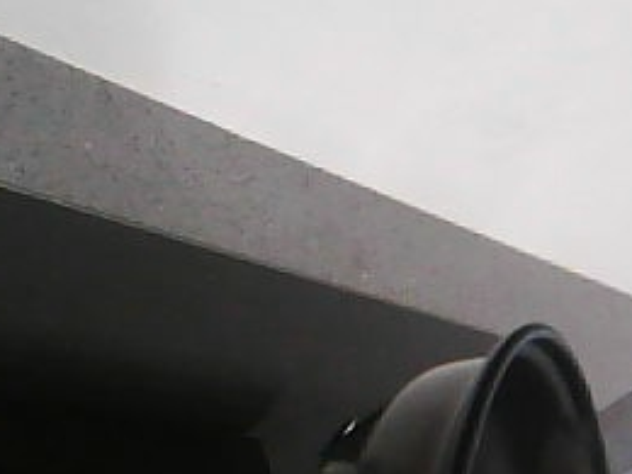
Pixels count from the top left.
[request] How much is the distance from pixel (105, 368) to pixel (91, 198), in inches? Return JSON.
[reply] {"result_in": 3.8}
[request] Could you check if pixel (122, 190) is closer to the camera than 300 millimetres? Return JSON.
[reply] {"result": false}
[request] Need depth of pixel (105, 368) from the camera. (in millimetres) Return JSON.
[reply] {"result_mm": 500}
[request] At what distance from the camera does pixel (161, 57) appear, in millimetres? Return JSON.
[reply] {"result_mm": 627}
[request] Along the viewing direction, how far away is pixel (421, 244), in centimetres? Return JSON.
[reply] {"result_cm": 78.0}
